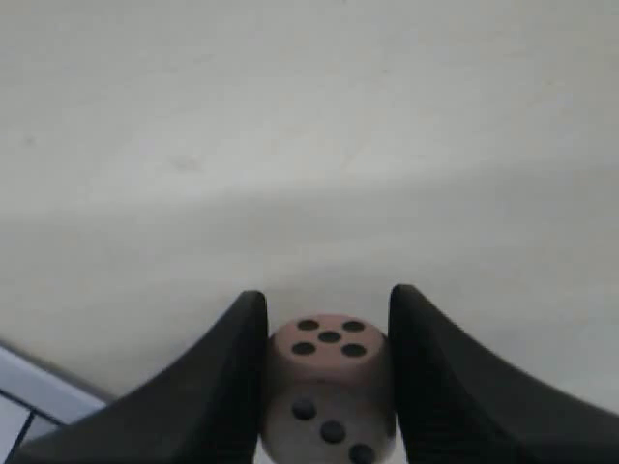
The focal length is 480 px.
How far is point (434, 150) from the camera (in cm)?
20.2
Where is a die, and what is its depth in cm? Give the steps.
Location: (329, 388)
Edges: (264, 389), (392, 389)
Apparent span = 392 − 264 = 128 px
True span ≈ 2.8 cm
Distance = focal length × true span ÷ apparent span = 480 × 2.8 ÷ 128 = 10.5 cm
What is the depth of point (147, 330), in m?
0.194
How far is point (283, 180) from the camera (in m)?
0.197
